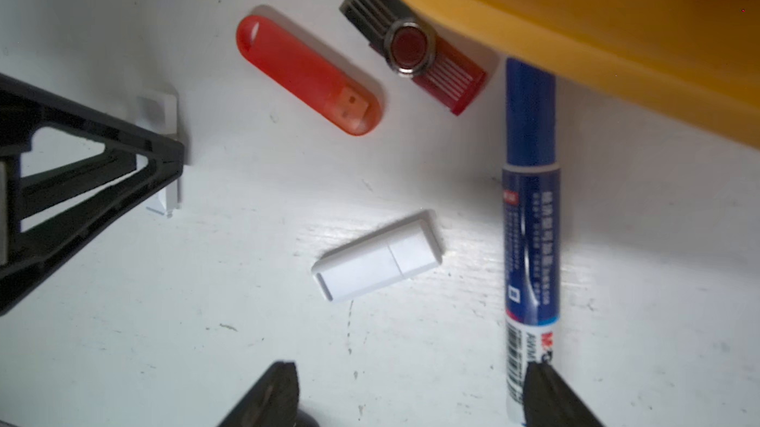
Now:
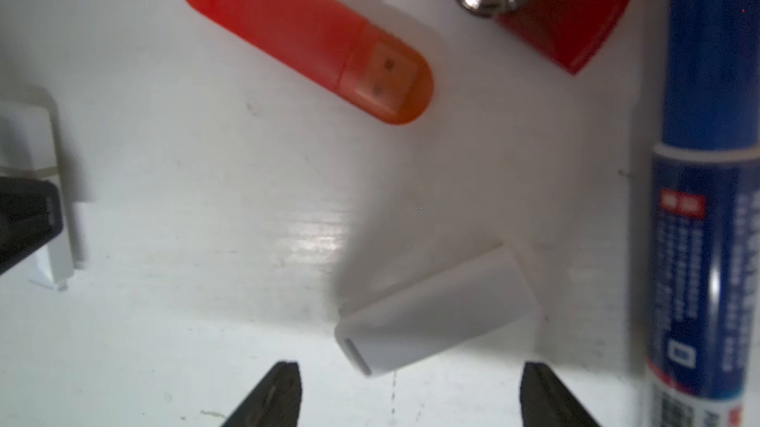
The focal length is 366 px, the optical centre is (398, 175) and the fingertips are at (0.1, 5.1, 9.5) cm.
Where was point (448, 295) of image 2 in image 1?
[382, 248]
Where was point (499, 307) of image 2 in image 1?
[415, 260]
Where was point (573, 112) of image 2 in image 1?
[457, 138]
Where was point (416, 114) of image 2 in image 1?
[367, 131]
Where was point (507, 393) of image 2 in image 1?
[424, 327]
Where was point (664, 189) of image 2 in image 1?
[504, 189]
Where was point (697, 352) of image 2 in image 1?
[520, 292]
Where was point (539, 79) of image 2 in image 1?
[438, 116]
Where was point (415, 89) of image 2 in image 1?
[366, 116]
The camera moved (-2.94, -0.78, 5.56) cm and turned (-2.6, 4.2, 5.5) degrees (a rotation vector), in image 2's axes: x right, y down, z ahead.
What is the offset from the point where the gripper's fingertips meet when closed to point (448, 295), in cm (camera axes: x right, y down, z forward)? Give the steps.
Match in image 1: (382, 248)
Lens distortion: small
Without the rotation = (382, 248) rotated by (2.6, -4.2, -5.5) degrees = (362, 234)
Parallax in x = 362 − 448 = -86 px
Pixels from centre = 362 − 398 = -36 px
Depth = (focal length × move right − pixels from centre × move ahead) ÷ parallax = (366 × (-2.94) − (-36) × 5.56) ÷ (-86) = (-1076.04 − (-200.16)) ÷ (-86) = -875.88 ÷ (-86) = 10.2 cm
Right of the camera ≈ 1.4 cm
Down from the camera ≈ 3.1 cm
From the fingertips = (right, down, depth) − fingertips = (1.4, 3.1, 10.2) − (0.1, 5.1, 9.5) = (1.3, -2.0, 0.7) cm
Would the fingertips close on that exact spot? maybe
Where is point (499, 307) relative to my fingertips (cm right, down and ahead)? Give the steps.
Match in image 1: (415, 260)
Lens distortion: small
Without the rotation = (415, 260) rotated by (2.6, -4.2, -5.5) degrees = (395, 242)
Parallax in x = 395 − 499 = -104 px
Pixels from centre = 395 − 398 = -3 px
Depth = (focal length × move right − pixels from centre × move ahead) ÷ parallax = (366 × (-2.94) − (-3) × 5.56) ÷ (-104) = (-1076.04 − (-16.68)) ÷ (-104) = -1059.36 ÷ (-104) = 10.2 cm
Right of the camera ≈ 2.8 cm
Down from the camera ≈ 3.4 cm
From the fingertips = (right, down, depth) − fingertips = (2.8, 3.4, 10.2) − (0.1, 5.1, 9.5) = (2.7, -1.7, 0.7) cm
Would the fingertips close on that exact spot? maybe
